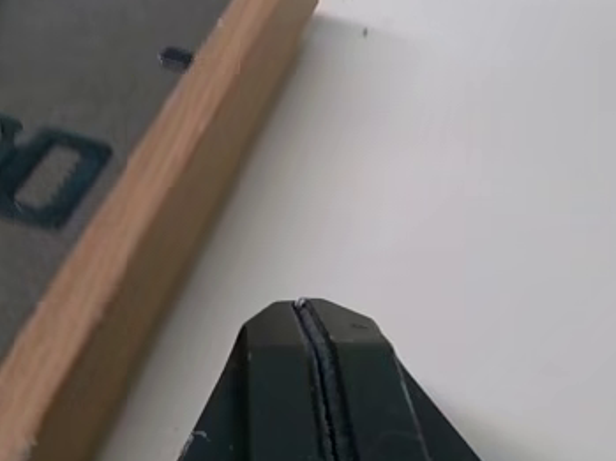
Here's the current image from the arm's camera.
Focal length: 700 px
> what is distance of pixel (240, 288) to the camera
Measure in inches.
4.6 inches
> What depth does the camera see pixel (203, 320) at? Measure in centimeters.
11.3 centimeters
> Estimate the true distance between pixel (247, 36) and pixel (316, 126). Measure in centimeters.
2.6 centimeters
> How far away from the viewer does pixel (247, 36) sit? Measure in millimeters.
123 millimeters
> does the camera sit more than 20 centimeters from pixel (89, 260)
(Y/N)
N
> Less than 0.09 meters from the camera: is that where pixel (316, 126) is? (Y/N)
N
